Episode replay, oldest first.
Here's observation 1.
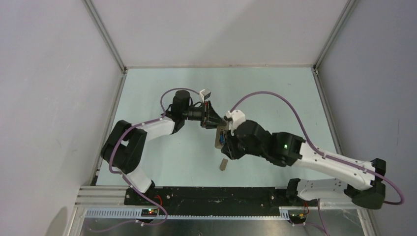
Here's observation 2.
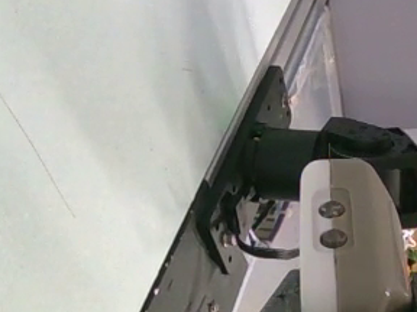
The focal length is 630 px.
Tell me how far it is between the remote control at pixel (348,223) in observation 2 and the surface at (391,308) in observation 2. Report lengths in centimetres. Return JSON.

{"value_cm": 1.9}

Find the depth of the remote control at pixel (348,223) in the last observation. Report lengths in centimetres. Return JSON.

{"value_cm": 11.9}

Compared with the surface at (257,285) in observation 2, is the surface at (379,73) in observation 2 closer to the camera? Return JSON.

{"value": false}

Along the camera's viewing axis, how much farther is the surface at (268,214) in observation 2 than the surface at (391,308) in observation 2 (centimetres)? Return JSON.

{"value_cm": 47.1}

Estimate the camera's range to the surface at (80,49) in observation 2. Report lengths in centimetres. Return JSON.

{"value_cm": 34.9}

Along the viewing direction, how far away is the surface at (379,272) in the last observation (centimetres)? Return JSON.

{"value_cm": 11.1}

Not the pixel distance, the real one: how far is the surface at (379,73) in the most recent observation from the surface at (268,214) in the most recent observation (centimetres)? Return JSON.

{"value_cm": 33.4}

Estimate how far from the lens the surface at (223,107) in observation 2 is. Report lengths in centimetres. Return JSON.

{"value_cm": 51.3}

